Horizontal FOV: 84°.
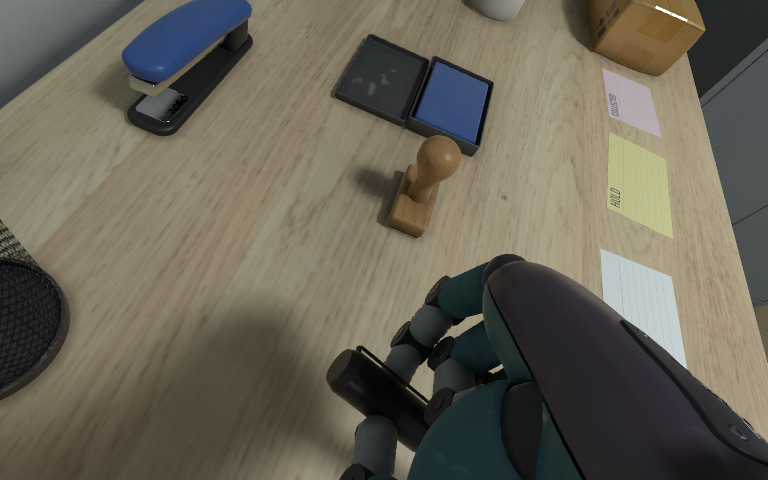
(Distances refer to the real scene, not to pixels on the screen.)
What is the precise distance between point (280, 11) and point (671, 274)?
1.539ft

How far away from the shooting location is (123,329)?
0.249 metres

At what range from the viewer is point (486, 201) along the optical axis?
386 mm

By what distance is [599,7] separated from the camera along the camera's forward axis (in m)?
0.611

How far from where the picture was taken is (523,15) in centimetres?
59.4

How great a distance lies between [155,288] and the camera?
0.872 ft

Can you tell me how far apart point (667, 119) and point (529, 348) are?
1.955 ft

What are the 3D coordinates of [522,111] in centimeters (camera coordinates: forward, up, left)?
(47.4, 14.3, -15.4)

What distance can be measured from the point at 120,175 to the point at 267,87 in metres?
0.148

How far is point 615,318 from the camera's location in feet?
0.345

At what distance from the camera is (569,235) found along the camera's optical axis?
0.393 meters

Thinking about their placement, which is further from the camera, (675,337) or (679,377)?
(675,337)

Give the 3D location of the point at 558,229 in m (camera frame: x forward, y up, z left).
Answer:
(0.393, 0.010, -0.161)

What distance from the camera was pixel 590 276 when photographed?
37.4 centimetres

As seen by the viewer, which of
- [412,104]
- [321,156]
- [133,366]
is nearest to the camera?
[133,366]

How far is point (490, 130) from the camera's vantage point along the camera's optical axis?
441 mm

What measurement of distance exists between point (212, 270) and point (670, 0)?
0.650 meters

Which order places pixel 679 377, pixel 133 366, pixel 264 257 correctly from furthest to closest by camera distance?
pixel 264 257 > pixel 133 366 > pixel 679 377

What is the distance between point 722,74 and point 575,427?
140.6cm

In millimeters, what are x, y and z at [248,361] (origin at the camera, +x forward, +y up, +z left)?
(259, -74, 82)

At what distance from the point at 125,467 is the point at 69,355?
0.227 feet

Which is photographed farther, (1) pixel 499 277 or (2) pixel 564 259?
(2) pixel 564 259

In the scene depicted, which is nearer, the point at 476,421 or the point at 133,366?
the point at 476,421
